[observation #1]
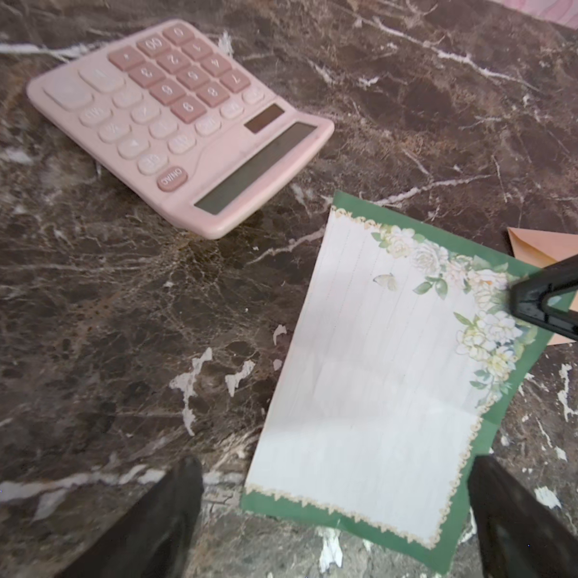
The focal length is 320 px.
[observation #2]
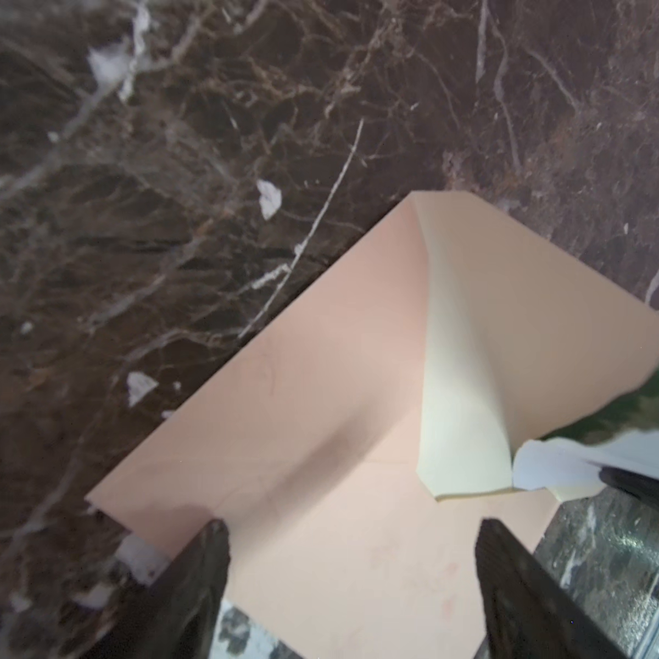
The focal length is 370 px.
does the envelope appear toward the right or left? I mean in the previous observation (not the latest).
right
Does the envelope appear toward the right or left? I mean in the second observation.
right
